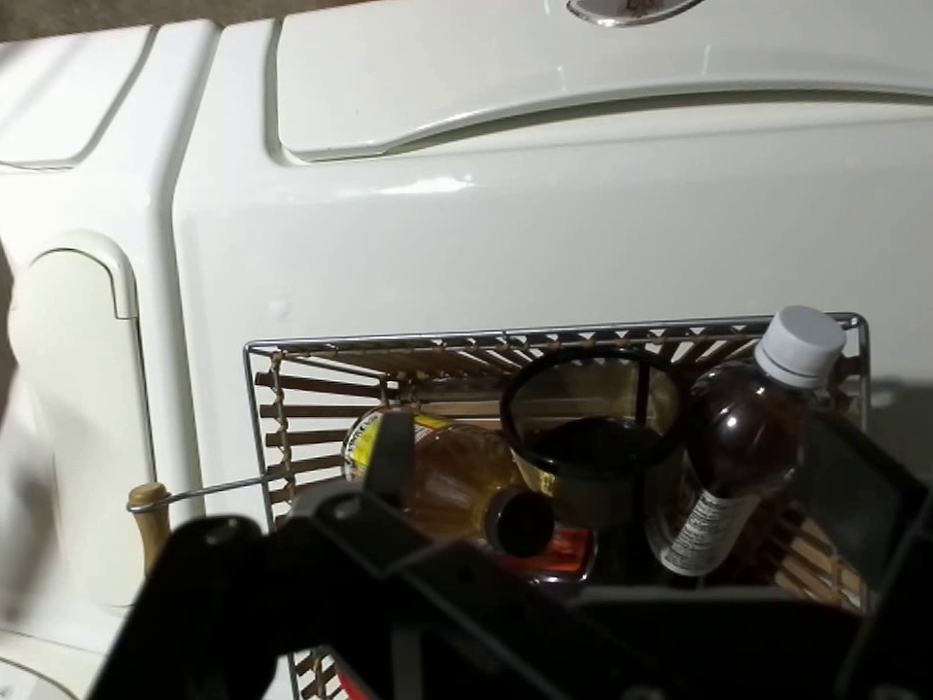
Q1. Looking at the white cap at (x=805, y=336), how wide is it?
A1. Somewhere near 2.9 centimeters.

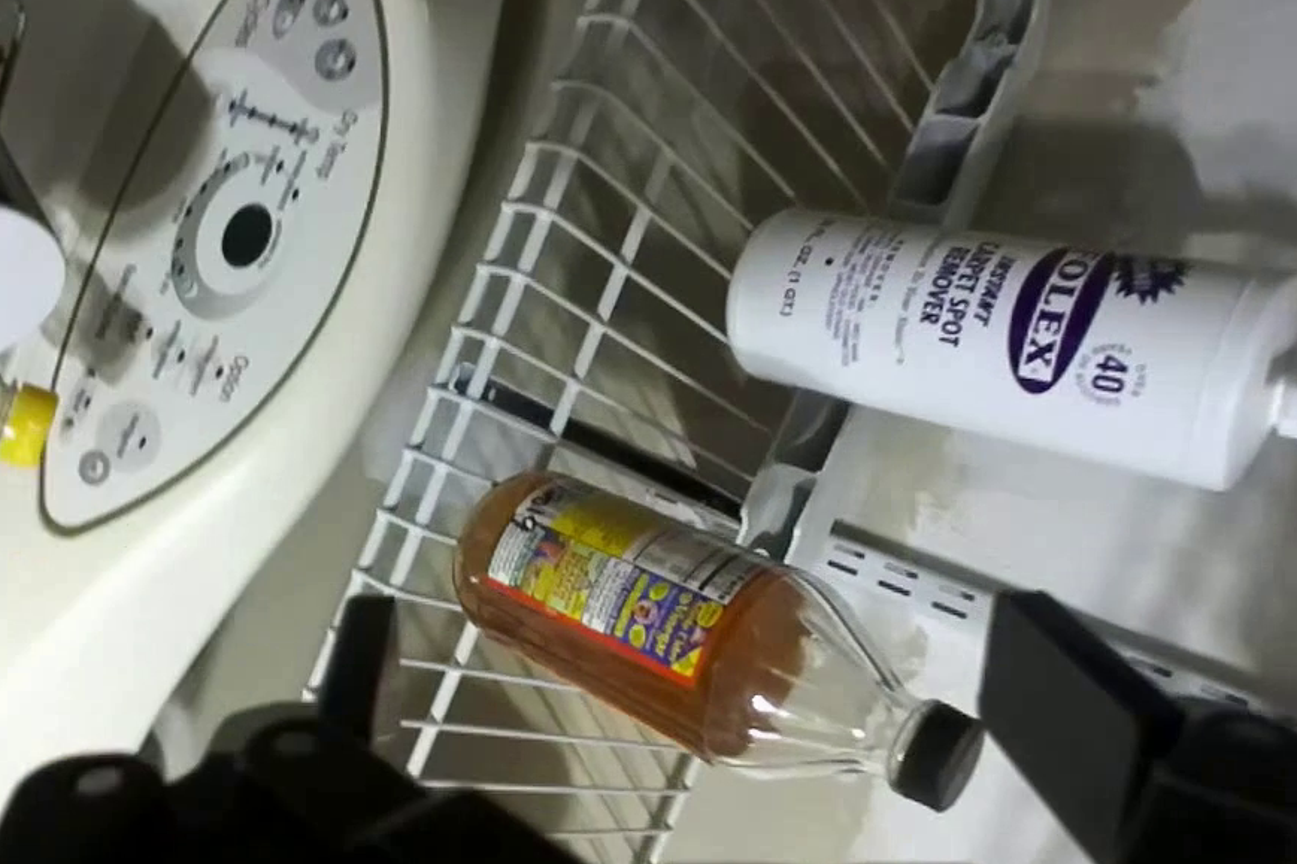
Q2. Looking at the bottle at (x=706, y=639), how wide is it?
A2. Somewhere near 6.4 centimeters.

